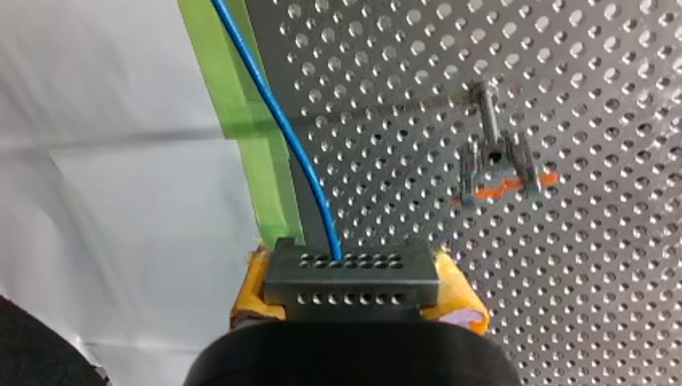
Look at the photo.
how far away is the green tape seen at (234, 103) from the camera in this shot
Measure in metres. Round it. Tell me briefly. 0.38 m, roughly.
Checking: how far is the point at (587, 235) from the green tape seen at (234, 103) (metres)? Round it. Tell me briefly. Just about 0.29 m.
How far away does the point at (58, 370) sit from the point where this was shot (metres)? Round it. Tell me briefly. Somewhere near 0.58 m.
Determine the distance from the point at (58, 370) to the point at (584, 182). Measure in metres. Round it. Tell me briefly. The distance is about 0.60 m.
